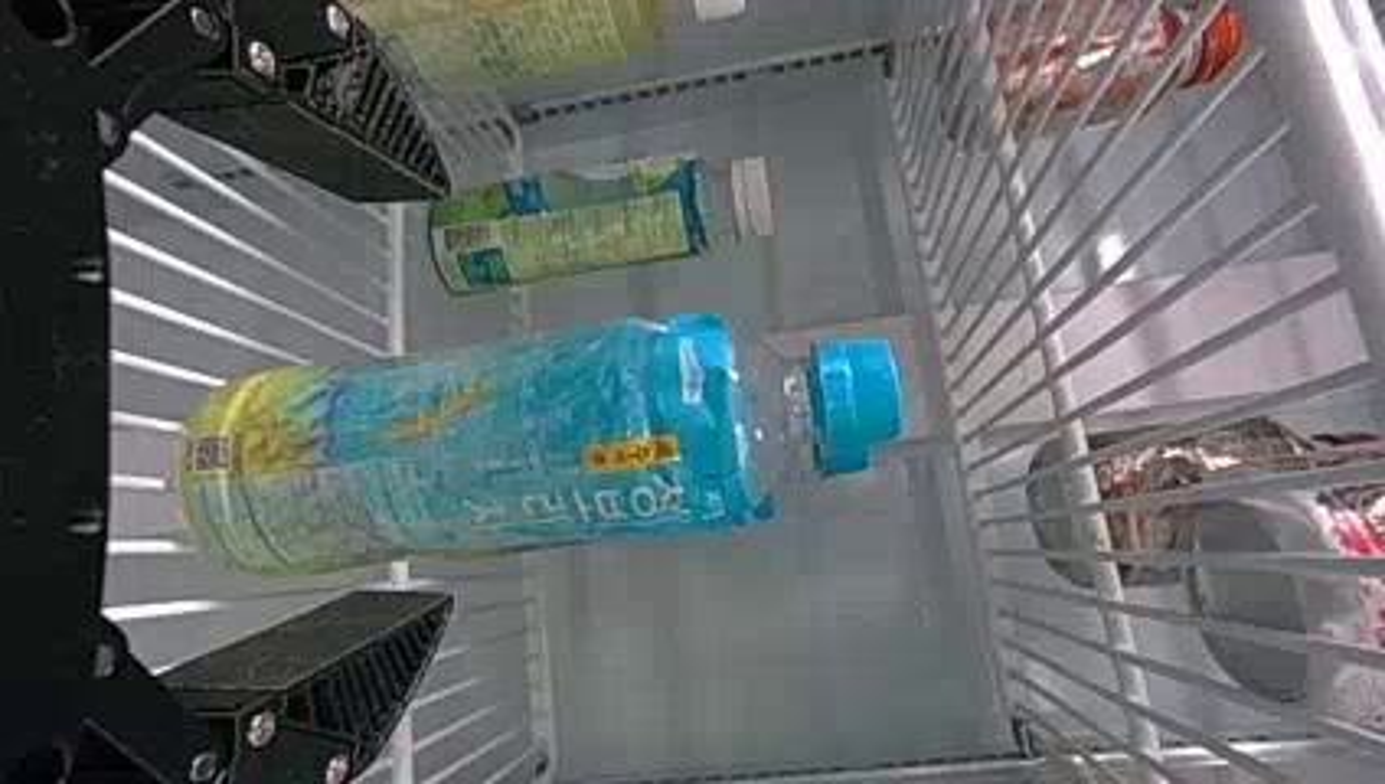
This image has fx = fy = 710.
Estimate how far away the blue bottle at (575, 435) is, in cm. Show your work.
Actual span ~ 20.3 cm
Opposite edges: (179, 476), (901, 403)
Apparent span = sqrt((901 - 179)**2 + (476 - 403)**2) = 726 px
Distance = focal length * actual span / apparent span = 710 * 20.3 / 726 = 19.9 cm
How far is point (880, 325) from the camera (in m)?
0.476
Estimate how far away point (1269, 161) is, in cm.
47.9
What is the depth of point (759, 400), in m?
0.194
